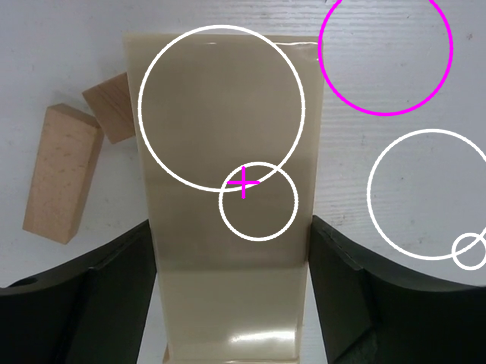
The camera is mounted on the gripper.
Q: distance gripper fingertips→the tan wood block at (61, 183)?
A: 11.5 centimetres
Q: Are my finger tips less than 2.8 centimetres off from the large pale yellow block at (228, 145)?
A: no
